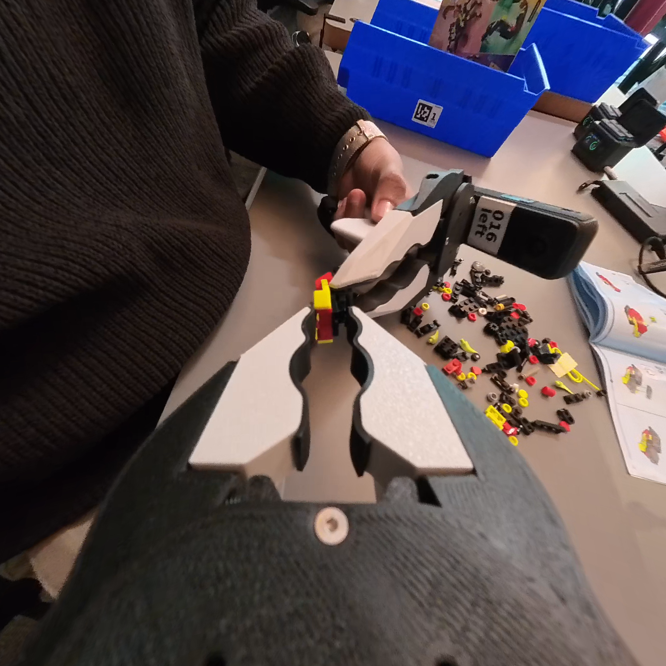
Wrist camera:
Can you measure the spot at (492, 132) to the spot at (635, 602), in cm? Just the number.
56.1
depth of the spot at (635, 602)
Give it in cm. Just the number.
19.4
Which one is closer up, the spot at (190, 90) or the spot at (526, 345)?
spot at (190, 90)
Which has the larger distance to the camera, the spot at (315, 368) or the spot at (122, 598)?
spot at (315, 368)
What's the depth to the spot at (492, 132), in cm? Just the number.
44.0
